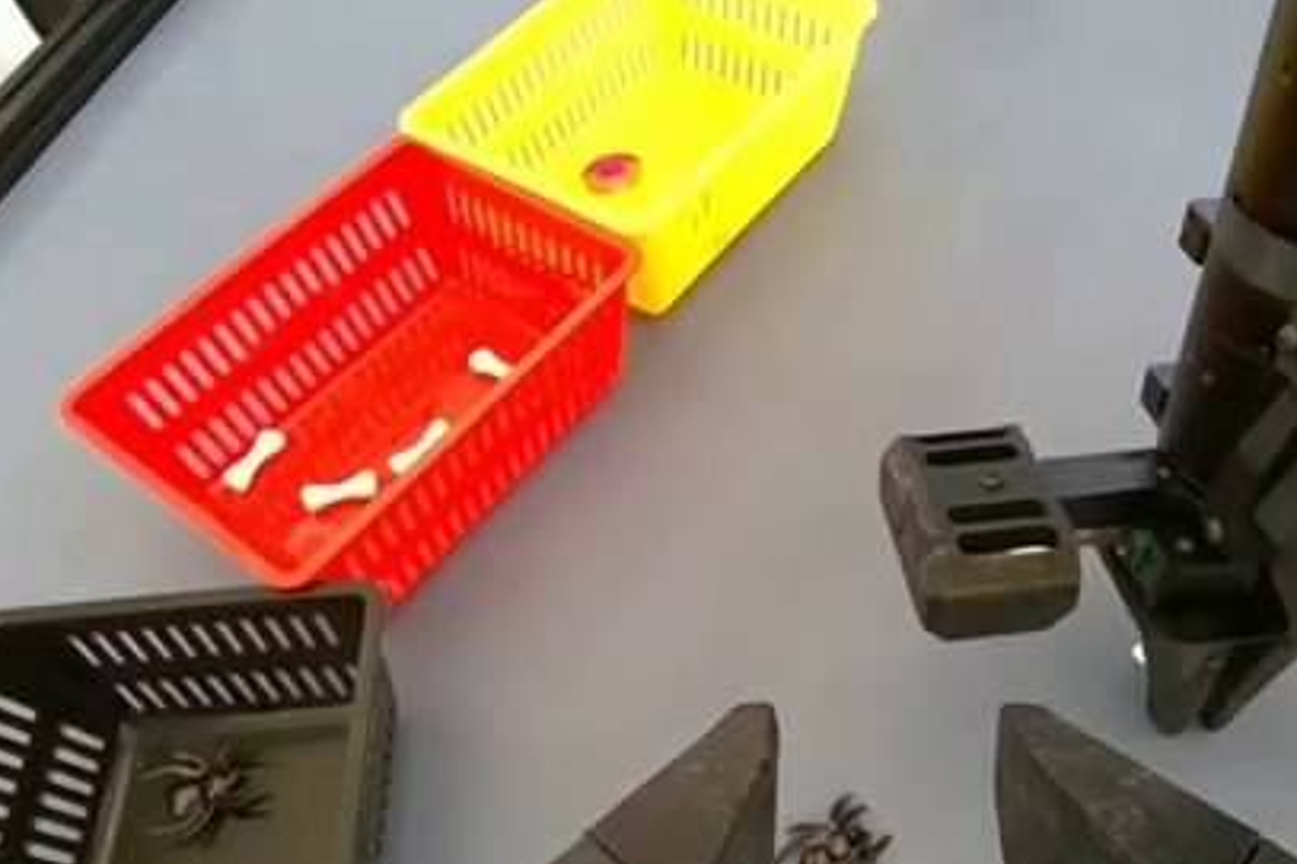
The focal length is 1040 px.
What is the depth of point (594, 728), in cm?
31.2
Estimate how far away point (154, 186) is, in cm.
44.3
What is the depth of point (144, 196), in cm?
44.0
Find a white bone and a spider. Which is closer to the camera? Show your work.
White bone: pixel (272, 441), depth ≈ 36.2 cm
Spider: pixel (836, 849), depth ≈ 28.9 cm
Compare the depths: 28.9 < 36.2
Closer: spider
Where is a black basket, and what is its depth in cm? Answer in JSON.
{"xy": [122, 690], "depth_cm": 30.2}
